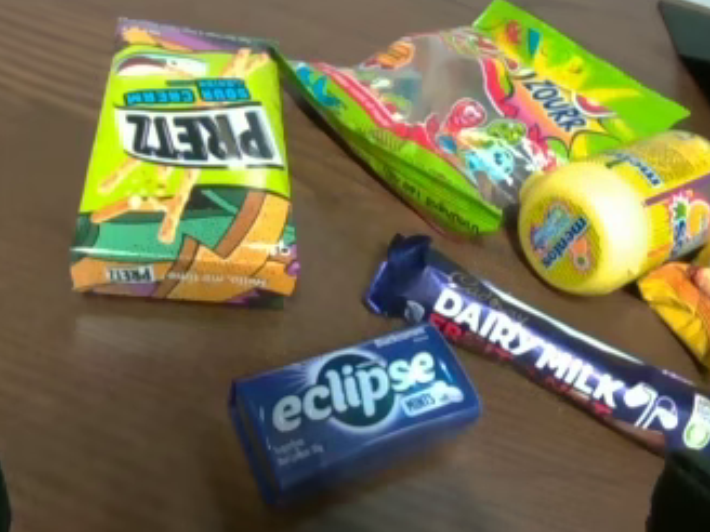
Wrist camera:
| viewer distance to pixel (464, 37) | 39.0 cm |
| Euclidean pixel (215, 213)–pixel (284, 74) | 11.4 cm |
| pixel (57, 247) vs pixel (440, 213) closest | Pixel (57, 247) |
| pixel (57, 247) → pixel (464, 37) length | 24.7 cm |
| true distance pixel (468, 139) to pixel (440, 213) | 4.2 cm |
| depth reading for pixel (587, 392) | 26.3 cm |
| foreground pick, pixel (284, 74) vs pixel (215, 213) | Pixel (215, 213) |
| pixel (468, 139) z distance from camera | 32.7 cm |
